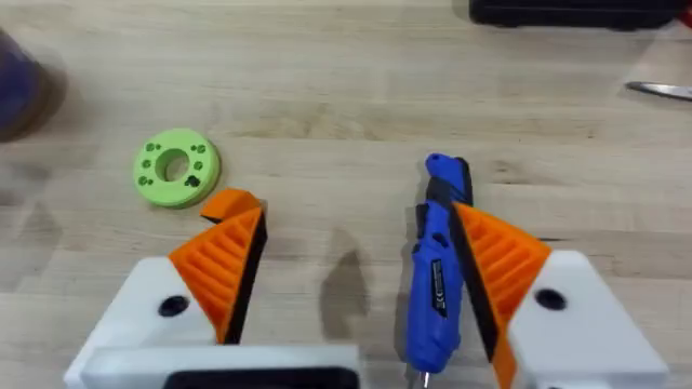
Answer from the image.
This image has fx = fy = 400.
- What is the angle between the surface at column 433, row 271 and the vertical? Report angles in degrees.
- 77 deg
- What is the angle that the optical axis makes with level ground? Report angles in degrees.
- 74 deg
